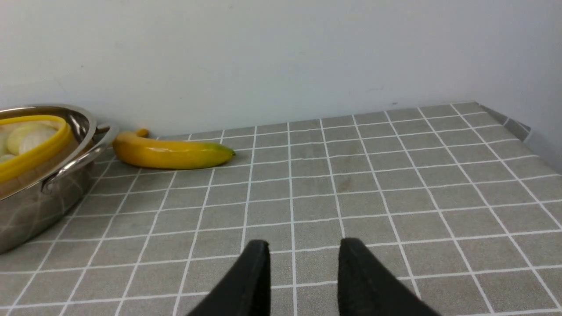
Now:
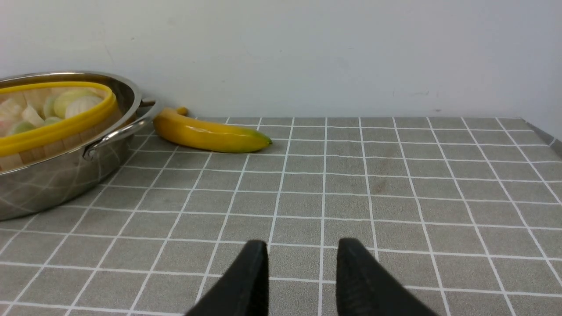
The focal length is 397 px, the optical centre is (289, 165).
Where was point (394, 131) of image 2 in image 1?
[355, 128]
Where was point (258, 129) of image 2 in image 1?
[221, 142]
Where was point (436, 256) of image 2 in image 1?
[404, 245]
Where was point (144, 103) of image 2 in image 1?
[99, 130]
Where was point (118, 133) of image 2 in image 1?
[75, 163]
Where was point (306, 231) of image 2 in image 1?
[277, 237]
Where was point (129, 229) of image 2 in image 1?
[98, 259]
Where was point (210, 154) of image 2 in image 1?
[174, 173]
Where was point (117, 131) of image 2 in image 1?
[73, 161]
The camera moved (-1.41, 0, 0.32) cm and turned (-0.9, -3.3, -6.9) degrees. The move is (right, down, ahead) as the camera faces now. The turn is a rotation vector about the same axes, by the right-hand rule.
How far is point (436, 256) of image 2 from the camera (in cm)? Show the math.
In image 1: (404, 245)
Lens distortion: small
With the camera's turn undone = (404, 245) rotated by (0.9, 3.3, 6.9) degrees = (418, 255)
Shift in x = 418 − 436 = -18 px
Pixels from centre = 418 − 289 = 129 px
Depth = (focal length × move right − pixels from centre × move ahead) / shift = (397 × (-1.41) − 129 × 0.32) / (-18) = (-559.77 − 41.28) / (-18) = -601.05 / (-18) = 33.4 cm
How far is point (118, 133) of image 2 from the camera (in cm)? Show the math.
In image 1: (75, 163)
Lens distortion: small
With the camera's turn undone = (75, 163) rotated by (0.9, 3.3, 6.9) degrees = (106, 133)
Shift in x = 106 − 118 = -12 px
Pixels from centre = 106 − 289 = -183 px
Depth = (focal length × move right − pixels from centre × move ahead) / shift = (397 × (-1.41) − (-183) × 0.32) / (-12) = (-559.77 − (-58.56)) / (-12) = -501.21 / (-12) = 41.8 cm
